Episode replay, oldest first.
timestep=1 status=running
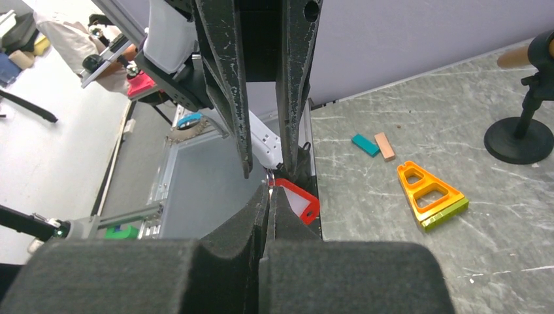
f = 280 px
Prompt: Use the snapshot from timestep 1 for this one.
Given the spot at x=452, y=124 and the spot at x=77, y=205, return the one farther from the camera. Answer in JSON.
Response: {"value": "spot at x=77, y=205"}

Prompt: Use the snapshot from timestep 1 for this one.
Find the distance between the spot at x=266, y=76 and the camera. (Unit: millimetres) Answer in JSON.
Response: {"value_mm": 193}

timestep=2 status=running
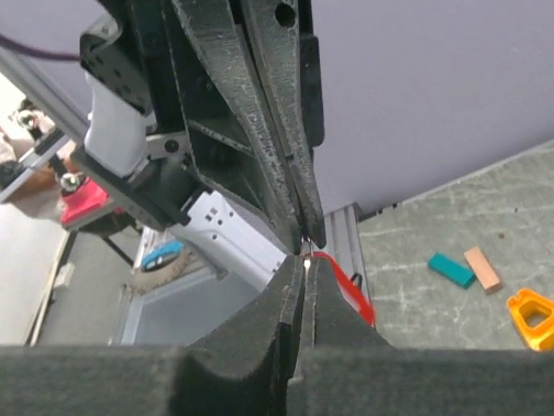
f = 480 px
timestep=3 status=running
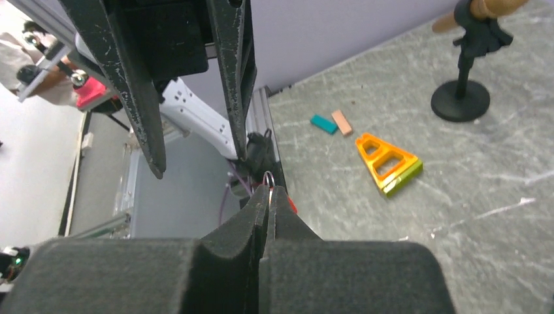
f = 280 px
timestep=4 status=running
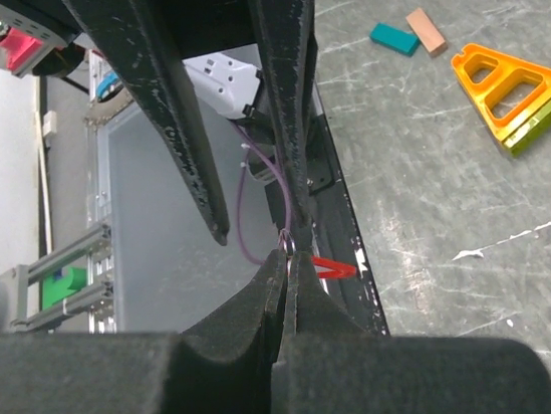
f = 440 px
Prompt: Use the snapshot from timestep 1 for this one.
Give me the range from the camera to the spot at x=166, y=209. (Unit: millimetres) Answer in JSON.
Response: {"value_mm": 889}

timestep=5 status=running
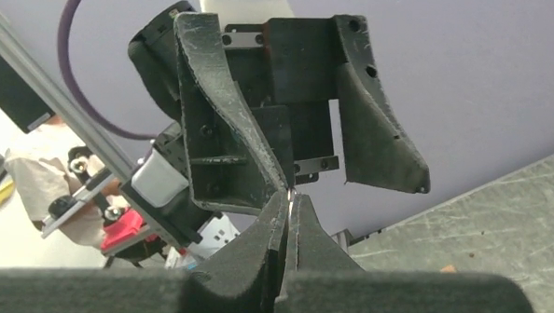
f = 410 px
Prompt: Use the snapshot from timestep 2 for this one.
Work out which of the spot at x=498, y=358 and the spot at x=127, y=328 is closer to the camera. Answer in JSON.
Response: {"value": "spot at x=498, y=358"}

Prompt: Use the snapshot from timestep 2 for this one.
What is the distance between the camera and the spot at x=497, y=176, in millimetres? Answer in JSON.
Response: {"value_mm": 782}

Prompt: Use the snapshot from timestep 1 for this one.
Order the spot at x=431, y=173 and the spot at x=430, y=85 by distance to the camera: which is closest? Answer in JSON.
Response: {"value": "spot at x=431, y=173"}

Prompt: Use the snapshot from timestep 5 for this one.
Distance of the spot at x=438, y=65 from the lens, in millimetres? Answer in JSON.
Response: {"value_mm": 723}

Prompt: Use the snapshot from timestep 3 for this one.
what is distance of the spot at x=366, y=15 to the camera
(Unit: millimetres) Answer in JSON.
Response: {"value_mm": 747}

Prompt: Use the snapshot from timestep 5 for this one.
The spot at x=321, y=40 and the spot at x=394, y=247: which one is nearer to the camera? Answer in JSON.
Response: {"value": "spot at x=321, y=40"}

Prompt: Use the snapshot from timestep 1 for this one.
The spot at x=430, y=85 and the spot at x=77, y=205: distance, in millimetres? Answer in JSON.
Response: {"value_mm": 2625}

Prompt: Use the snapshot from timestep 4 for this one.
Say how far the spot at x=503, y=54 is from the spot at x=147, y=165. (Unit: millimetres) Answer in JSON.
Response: {"value_mm": 663}

